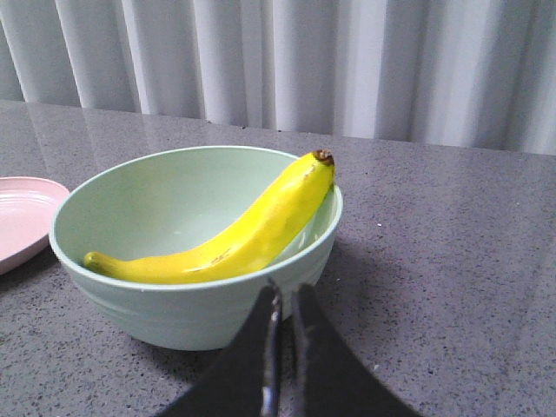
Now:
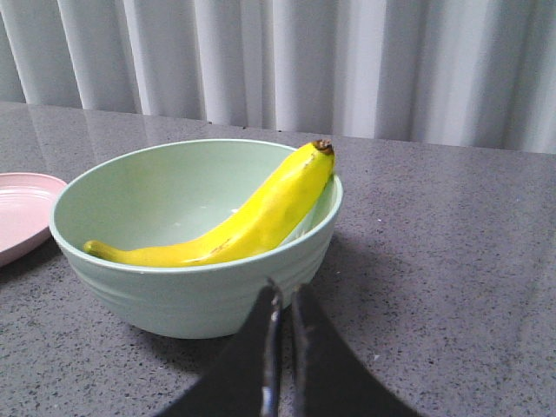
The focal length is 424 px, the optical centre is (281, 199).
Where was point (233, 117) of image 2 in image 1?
[232, 116]
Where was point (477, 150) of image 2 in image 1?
[477, 151]
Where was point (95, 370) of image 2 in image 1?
[97, 381]
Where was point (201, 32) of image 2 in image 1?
[201, 31]
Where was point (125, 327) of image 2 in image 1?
[126, 336]
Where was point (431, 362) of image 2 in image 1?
[430, 372]
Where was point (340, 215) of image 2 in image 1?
[340, 223]
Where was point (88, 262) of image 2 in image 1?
[88, 278]
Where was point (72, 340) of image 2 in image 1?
[73, 350]
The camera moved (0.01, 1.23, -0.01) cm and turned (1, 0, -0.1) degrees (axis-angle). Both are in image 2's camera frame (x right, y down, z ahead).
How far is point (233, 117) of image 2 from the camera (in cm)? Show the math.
In image 1: (232, 116)
Lens distortion: small
Without the rotation = (232, 116) rotated by (-1, 0, 0.1) degrees = (232, 124)
Shift in y = 124 - 117 = 7 px, too small to triangulate
Depth ≈ 76.6 cm
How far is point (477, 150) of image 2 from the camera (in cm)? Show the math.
In image 1: (477, 151)
Lens distortion: small
Without the rotation = (477, 151) rotated by (-1, 0, 0.1) degrees = (477, 159)
Shift in y = 159 - 150 = 9 px, too small to triangulate
Depth ≈ 61.0 cm
